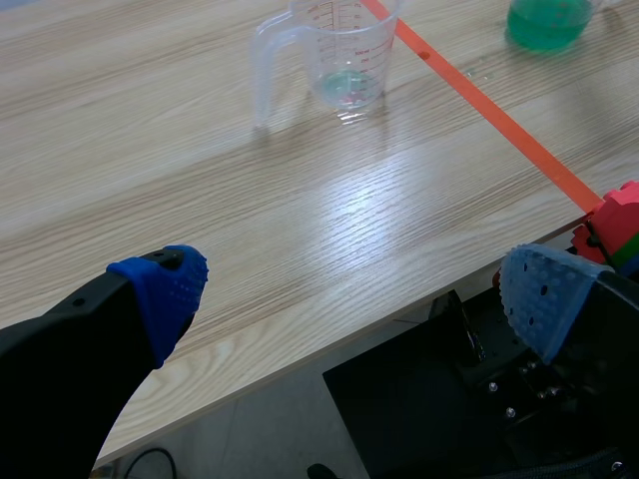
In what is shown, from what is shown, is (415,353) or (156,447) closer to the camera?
(415,353)

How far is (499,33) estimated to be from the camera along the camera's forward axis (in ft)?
1.371

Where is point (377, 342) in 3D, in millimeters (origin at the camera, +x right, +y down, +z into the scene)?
(72, 124, 509)

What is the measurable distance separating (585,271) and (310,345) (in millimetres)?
198

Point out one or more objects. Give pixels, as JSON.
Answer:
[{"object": "beaker", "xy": [333, 50]}]

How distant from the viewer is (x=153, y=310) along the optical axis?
9.3cm

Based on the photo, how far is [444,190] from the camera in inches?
12.53

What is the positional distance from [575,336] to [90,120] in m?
0.444

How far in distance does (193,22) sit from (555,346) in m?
0.523

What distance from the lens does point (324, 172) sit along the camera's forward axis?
336mm

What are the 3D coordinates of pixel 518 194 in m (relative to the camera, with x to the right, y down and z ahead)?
(0.156, -0.042, 0.311)

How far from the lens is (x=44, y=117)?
0.396 metres

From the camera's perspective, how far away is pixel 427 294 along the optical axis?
27.4 centimetres

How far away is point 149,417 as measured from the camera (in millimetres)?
245

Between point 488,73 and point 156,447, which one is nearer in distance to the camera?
point 488,73

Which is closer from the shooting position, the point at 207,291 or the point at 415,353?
the point at 207,291

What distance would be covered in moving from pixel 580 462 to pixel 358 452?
214 millimetres

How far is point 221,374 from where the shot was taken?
0.255m
